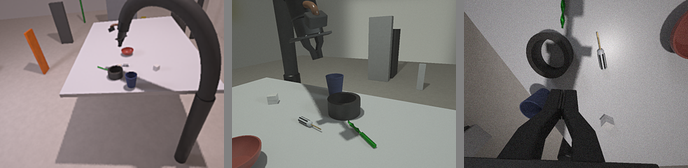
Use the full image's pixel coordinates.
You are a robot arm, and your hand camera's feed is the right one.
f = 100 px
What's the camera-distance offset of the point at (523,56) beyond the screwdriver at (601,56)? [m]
0.048
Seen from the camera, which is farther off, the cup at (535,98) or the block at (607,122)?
block
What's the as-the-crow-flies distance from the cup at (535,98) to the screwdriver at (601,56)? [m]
0.197
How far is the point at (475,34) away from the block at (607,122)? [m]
1.426
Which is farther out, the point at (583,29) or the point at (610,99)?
point at (610,99)
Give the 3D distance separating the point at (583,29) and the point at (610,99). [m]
0.208
